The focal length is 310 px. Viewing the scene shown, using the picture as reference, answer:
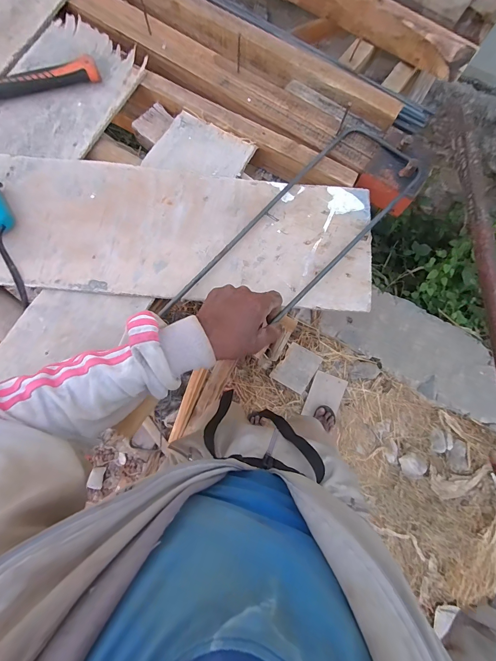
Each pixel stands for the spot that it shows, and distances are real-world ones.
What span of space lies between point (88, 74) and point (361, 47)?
1.715 ft

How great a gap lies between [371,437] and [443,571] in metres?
0.554

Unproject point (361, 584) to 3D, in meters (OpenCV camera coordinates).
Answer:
(0.080, 0.179, 0.220)

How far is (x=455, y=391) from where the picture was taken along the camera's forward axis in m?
1.439

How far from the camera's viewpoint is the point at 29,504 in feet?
0.789

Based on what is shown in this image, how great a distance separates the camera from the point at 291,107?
0.529 metres

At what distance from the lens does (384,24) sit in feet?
1.968

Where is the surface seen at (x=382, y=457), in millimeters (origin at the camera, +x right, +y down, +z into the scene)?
(605, 574, 1411)

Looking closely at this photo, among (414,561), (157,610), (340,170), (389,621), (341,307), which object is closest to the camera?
(157,610)

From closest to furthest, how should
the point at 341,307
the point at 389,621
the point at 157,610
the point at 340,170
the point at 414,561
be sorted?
the point at 157,610, the point at 389,621, the point at 341,307, the point at 340,170, the point at 414,561

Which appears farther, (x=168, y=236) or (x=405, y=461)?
(x=405, y=461)

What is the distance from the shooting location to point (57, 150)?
1.651 ft

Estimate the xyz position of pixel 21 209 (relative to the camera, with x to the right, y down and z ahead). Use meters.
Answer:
(-0.343, -0.182, 0.473)

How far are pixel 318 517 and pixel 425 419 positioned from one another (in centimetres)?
141.0

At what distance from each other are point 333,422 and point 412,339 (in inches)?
21.91

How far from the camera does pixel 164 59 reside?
1.788ft

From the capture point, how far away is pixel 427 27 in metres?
0.588

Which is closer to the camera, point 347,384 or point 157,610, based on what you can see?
point 157,610

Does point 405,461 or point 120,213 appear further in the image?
point 405,461

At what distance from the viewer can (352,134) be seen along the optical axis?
20.37 inches

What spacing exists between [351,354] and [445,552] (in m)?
0.877

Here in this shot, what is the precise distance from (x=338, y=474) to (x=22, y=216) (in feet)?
2.032

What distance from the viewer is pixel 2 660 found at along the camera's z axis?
146 millimetres
